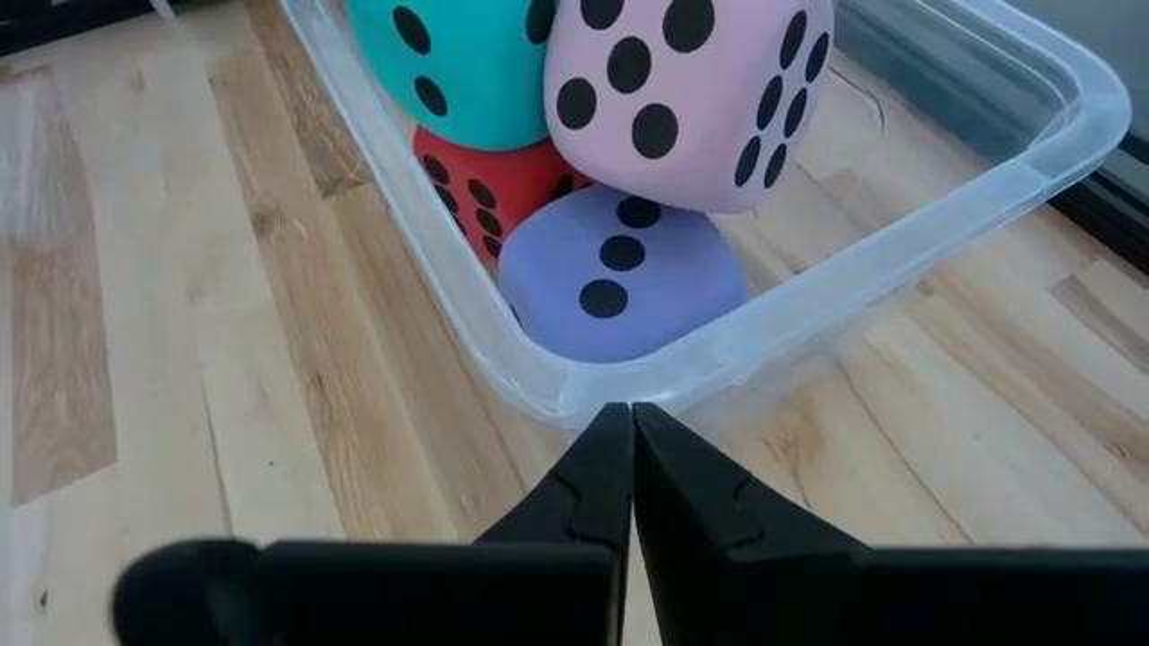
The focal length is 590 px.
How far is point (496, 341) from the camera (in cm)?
12.6
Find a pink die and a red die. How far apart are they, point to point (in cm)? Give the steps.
Pink die: pixel (684, 78), depth: about 18.0 cm
Red die: pixel (496, 187), depth: about 25.5 cm
Difference across the image: about 7.0 cm
Depth difference = 25.5 - 18.0 = 7.5 cm
Distance = sqrt(difference across the image^2 + depth difference^2) = sqrt(7.0^2 + 7.5^2) = 10.3 cm
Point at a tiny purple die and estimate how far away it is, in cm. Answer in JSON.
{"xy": [620, 271], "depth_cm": 21.3}
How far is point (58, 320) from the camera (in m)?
0.320
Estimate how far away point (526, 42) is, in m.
0.203
